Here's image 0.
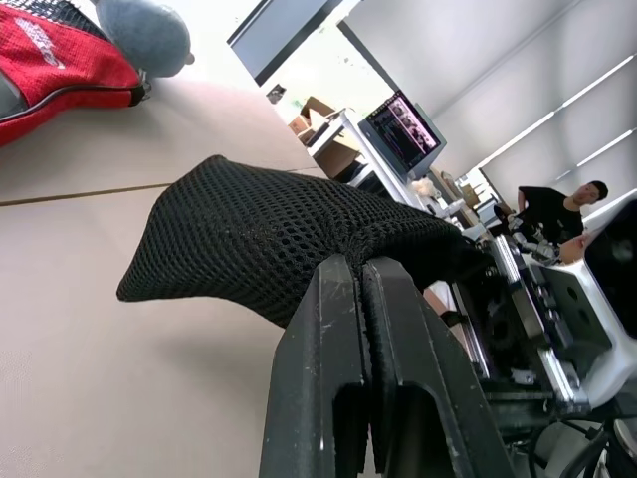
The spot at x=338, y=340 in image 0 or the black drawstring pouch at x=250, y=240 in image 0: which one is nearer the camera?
the spot at x=338, y=340 in image 0

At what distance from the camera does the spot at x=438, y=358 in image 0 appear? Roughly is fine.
0.06 meters

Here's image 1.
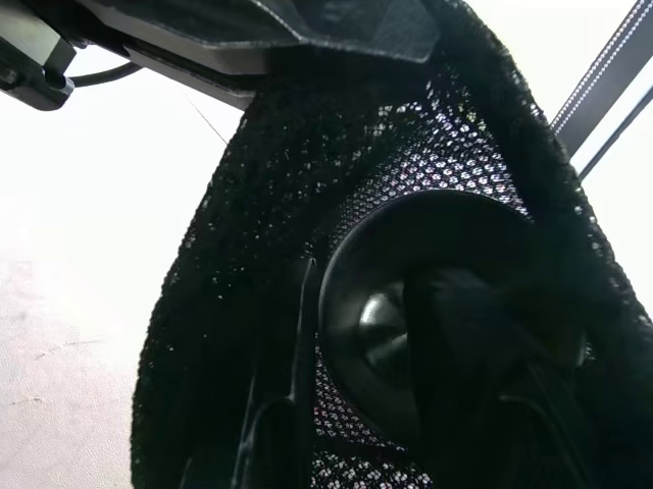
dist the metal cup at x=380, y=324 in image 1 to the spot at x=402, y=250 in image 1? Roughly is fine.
0.02 meters

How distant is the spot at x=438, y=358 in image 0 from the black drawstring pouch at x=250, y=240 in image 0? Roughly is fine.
0.07 meters

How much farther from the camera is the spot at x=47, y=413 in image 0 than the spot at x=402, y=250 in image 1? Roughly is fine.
0.06 meters

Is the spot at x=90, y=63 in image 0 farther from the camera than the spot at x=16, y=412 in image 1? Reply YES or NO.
YES

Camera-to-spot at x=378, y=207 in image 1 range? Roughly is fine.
0.09 meters

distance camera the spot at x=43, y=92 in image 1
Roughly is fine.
0.10 meters

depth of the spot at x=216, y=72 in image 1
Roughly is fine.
0.07 meters

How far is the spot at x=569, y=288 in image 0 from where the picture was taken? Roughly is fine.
0.16 meters

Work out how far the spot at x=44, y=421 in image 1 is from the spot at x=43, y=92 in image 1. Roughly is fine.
0.14 meters

